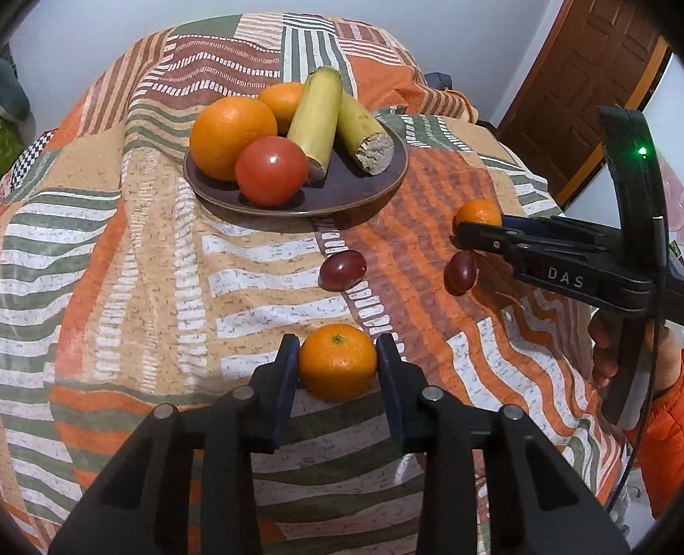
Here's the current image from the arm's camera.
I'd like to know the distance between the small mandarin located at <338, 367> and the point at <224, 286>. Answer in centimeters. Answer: Estimated: 7.7 centimeters.
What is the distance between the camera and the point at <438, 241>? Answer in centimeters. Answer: Looks like 18.8 centimeters.
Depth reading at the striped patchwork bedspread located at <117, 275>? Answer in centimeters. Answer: It's about 13.5 centimeters away.
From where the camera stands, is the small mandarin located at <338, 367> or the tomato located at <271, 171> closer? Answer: That would be the small mandarin.
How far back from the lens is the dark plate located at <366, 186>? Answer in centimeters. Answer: The dark plate located at <366, 186> sits about 19.3 centimeters away.
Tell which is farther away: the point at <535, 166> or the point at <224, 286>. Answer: I'd go with the point at <535, 166>.
